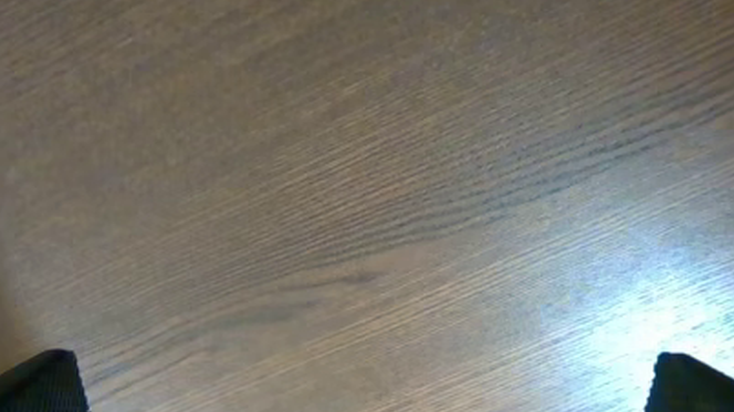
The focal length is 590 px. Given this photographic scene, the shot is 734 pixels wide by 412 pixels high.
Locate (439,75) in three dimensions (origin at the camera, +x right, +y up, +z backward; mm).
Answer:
(37, 66, -298)

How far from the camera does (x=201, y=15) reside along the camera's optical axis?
294mm

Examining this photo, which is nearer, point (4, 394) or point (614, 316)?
point (4, 394)

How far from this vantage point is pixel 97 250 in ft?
1.06

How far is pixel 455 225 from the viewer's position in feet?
1.03

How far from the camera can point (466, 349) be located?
329 mm

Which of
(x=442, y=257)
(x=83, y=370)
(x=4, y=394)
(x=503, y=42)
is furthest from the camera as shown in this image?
(x=83, y=370)

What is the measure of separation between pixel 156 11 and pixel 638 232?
27.4cm

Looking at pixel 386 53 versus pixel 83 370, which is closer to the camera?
pixel 386 53

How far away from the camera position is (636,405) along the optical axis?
0.33 meters

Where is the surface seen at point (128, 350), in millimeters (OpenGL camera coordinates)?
(-133, -81, -335)

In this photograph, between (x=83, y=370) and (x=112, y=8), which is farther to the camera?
(x=83, y=370)

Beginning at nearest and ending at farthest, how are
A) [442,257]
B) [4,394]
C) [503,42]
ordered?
[4,394] → [503,42] → [442,257]

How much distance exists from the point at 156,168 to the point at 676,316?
288 millimetres

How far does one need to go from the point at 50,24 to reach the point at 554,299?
0.30 metres

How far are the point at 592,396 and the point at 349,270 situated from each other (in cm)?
15.0

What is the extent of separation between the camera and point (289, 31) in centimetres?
29.5

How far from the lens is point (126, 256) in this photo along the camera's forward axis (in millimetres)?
323

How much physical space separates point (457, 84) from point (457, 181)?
0.05 metres

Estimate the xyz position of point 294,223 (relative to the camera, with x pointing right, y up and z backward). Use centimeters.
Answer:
(-3.8, -0.9, -31.7)

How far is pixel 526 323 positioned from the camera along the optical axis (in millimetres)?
325

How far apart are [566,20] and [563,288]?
140 millimetres

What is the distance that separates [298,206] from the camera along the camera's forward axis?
1.032ft
